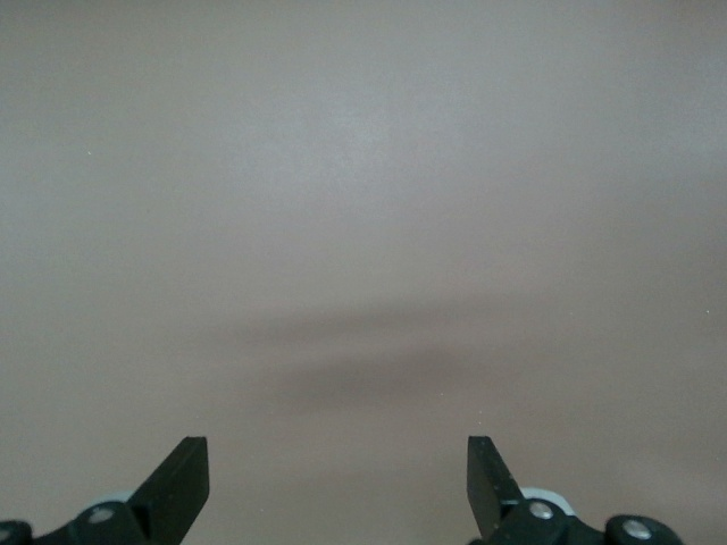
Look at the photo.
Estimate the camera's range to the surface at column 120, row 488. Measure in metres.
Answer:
approximately 0.621 metres
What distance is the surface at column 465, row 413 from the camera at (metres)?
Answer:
approximately 0.613 metres
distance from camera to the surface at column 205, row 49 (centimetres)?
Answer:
approximately 53.4 centimetres
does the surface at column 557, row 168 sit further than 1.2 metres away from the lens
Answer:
no
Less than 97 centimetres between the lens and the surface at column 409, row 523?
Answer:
yes
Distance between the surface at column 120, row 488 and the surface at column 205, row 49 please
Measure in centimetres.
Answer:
approximately 60.6 centimetres
